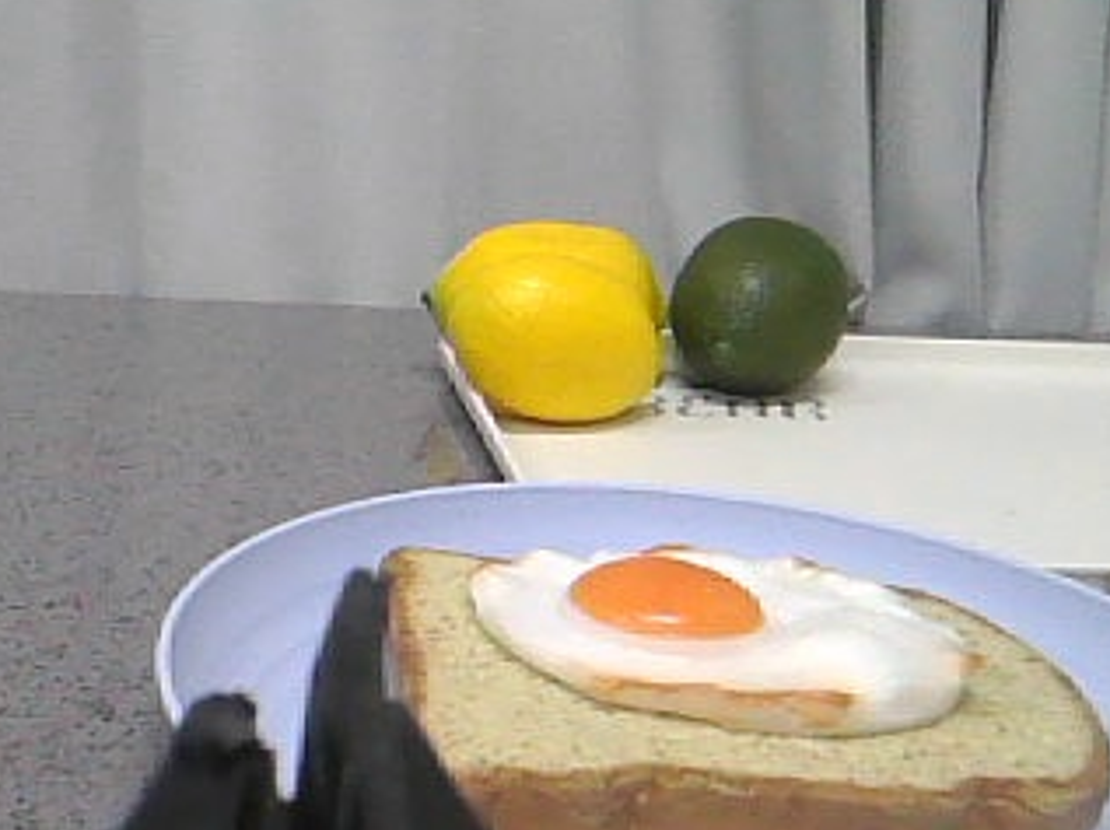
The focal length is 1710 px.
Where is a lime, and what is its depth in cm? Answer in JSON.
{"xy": [761, 288], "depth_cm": 63.9}
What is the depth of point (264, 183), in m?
0.786
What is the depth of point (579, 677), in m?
0.342
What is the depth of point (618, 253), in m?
0.641
